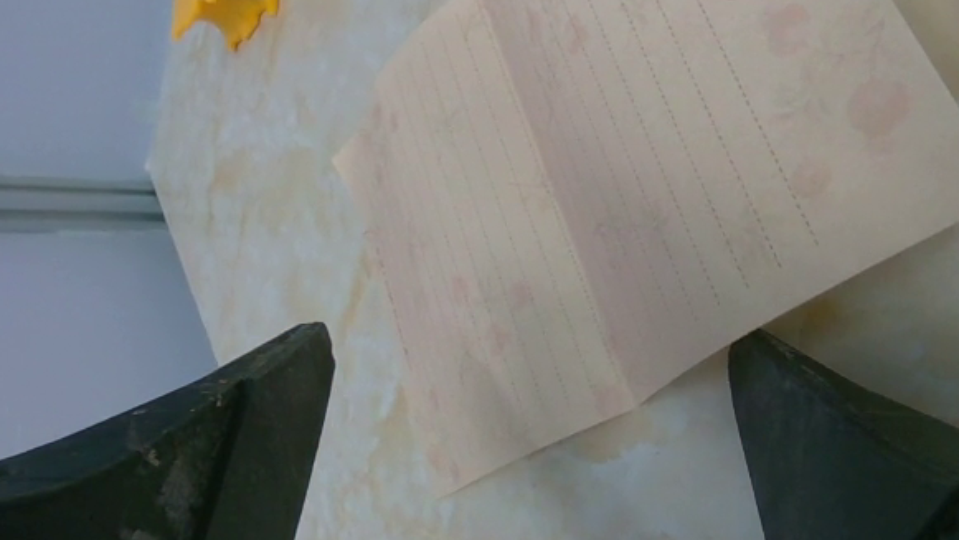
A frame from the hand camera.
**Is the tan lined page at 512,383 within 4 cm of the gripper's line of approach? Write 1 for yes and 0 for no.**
0

